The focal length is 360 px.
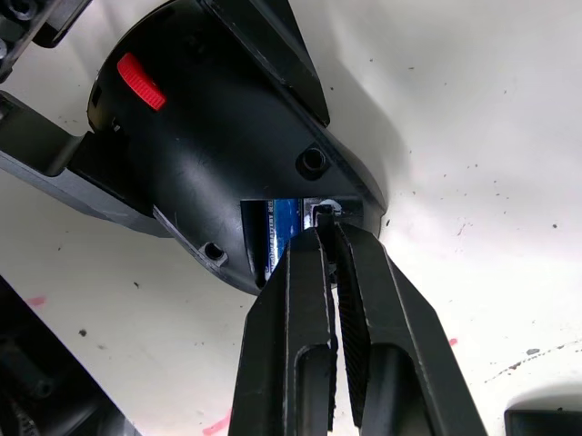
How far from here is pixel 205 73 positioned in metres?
0.099

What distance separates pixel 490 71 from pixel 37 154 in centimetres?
13.5

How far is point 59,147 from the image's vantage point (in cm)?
10.3

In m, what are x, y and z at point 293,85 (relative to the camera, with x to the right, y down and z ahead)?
(0.001, -0.035, 0.098)

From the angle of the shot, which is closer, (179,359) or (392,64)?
(392,64)

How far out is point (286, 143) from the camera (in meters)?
0.099

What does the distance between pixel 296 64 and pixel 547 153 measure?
8.4 centimetres

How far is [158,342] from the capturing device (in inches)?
5.80

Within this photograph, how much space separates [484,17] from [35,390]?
0.353 m

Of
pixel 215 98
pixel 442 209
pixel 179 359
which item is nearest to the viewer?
pixel 215 98

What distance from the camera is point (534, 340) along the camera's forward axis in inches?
4.96

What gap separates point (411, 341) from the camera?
5.9 centimetres

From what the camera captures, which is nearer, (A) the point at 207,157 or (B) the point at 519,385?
(A) the point at 207,157

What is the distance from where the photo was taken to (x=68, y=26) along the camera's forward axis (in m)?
0.102

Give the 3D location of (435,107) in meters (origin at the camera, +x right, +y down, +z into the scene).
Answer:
(0.046, -0.034, 0.113)

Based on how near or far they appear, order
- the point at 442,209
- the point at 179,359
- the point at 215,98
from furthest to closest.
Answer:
the point at 179,359 > the point at 442,209 > the point at 215,98

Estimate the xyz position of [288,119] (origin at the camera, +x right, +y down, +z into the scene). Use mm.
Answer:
(-1, -26, 98)

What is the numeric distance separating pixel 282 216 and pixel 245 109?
0.032 m

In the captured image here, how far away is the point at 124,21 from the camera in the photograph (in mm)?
122

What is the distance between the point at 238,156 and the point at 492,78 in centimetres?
8.1

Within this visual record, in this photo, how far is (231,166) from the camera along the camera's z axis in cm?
10.1

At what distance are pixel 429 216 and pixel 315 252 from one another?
0.177 ft
